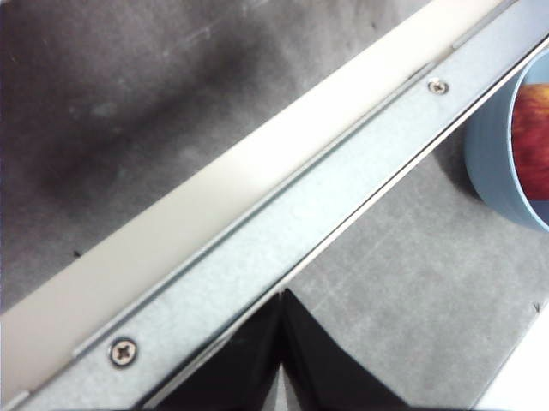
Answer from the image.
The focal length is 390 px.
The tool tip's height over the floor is 9.9 cm.
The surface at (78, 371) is 11.8 cm above the floor.
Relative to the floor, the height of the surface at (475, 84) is 12.7 cm.
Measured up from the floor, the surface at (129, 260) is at 10.8 cm.
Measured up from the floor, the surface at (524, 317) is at 0.0 cm.
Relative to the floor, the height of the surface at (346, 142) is 12.0 cm.
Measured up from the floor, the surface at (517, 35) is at 12.7 cm.
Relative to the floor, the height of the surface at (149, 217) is 10.6 cm.
